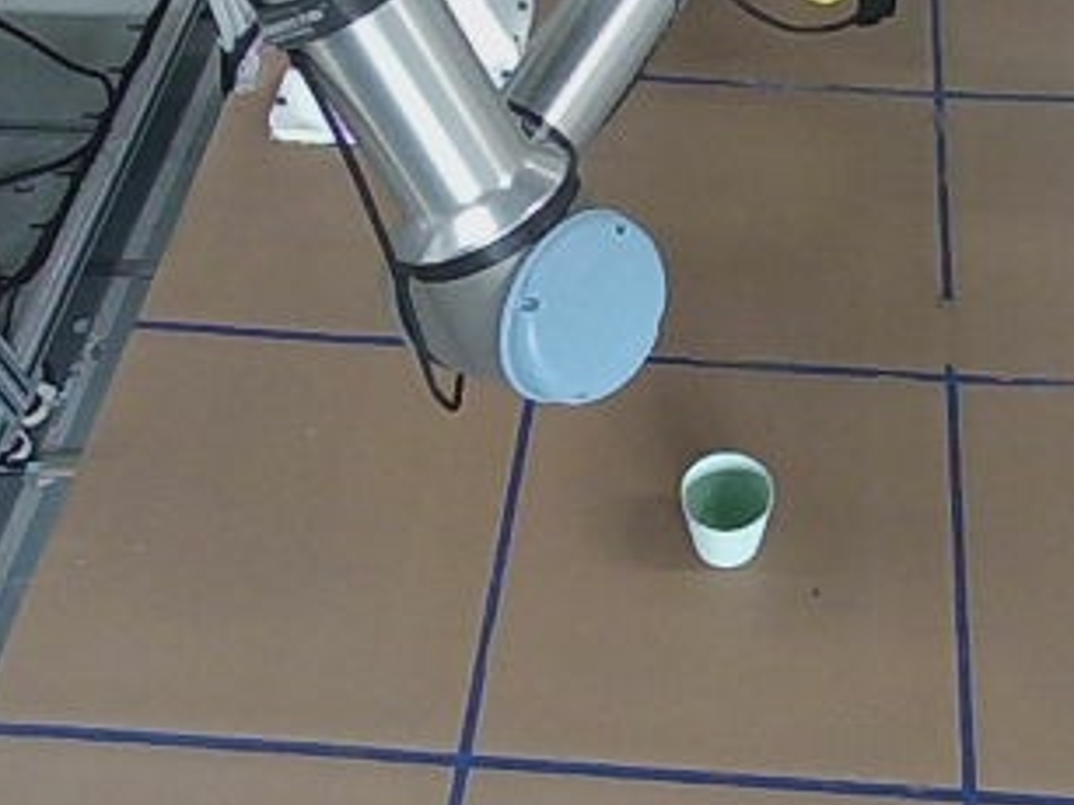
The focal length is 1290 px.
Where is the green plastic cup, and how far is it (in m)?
(725, 495), 1.125 m
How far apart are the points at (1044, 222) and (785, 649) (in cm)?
56.0
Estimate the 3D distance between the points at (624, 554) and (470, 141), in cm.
50.4
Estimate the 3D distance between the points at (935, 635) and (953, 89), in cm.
68.0
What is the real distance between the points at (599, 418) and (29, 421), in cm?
141.1
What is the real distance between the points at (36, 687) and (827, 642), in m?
0.651
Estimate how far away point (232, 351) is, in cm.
126.0
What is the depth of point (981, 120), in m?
1.449
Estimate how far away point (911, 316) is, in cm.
128.4
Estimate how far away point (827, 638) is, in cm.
108.7
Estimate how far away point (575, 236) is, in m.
0.733
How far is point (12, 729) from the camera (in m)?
1.037
